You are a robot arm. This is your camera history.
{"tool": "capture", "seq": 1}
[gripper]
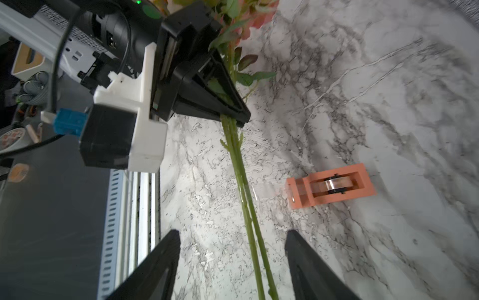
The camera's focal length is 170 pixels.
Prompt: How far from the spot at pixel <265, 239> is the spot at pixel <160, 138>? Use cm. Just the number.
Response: 26.0

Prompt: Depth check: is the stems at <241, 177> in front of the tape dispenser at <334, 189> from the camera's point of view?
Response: yes

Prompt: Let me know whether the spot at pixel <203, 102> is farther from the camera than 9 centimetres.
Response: yes

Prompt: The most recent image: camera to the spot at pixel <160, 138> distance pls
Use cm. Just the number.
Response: 12.0

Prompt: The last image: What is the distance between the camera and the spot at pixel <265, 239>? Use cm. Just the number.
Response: 29.5

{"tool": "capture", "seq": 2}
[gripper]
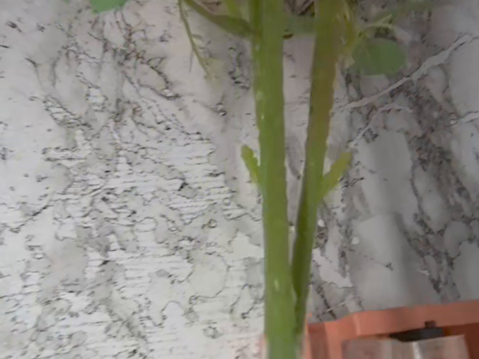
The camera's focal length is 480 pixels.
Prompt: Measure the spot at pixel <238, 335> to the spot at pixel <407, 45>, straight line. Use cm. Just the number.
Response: 24.2

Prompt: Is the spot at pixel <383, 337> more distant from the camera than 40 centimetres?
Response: no

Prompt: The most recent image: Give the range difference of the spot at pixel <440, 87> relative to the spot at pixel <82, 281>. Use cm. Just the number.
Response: 9.0

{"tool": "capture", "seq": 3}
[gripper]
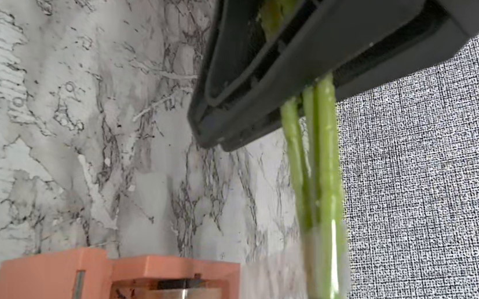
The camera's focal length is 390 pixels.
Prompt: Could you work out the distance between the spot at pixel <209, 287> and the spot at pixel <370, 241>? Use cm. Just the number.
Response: 38.2

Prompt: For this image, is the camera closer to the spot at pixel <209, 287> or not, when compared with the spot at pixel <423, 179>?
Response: yes

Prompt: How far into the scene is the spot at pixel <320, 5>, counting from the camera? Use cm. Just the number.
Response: 7.5

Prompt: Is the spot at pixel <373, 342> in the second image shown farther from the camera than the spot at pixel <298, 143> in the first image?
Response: no

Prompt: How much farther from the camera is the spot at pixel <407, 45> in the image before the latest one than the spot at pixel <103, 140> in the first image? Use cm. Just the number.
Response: 26.1

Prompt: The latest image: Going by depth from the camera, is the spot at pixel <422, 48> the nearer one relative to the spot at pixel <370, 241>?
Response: yes

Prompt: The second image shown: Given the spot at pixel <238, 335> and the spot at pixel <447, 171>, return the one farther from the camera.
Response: spot at pixel <447, 171>

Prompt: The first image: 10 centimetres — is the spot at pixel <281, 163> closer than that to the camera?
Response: no

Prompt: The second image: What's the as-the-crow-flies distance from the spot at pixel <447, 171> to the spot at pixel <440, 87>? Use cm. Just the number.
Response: 6.5

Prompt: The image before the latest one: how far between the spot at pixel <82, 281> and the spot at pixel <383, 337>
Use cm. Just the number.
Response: 15.9

